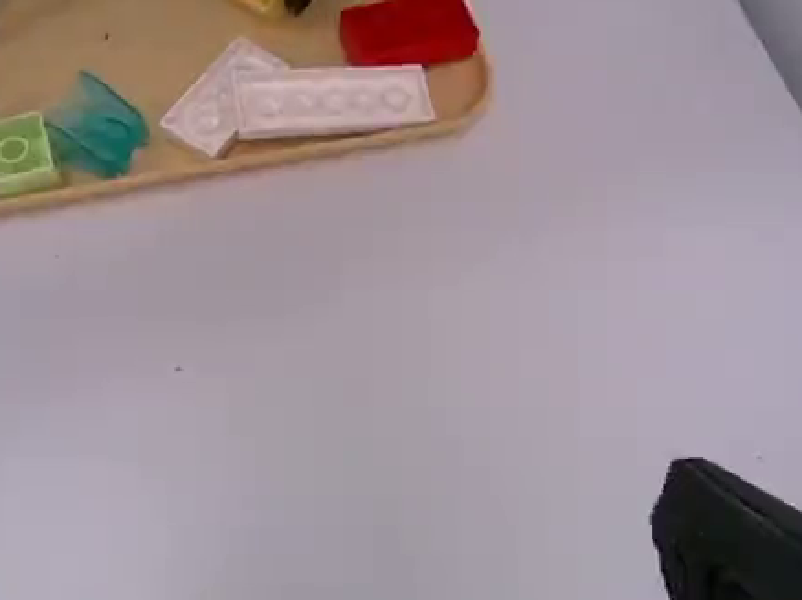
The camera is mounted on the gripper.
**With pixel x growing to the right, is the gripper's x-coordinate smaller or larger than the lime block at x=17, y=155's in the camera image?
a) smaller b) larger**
b

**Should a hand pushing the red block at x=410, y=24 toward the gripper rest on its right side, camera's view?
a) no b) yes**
b

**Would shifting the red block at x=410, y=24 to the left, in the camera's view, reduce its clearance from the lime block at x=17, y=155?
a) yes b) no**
a

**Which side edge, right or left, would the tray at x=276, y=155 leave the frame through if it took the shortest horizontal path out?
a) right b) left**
b

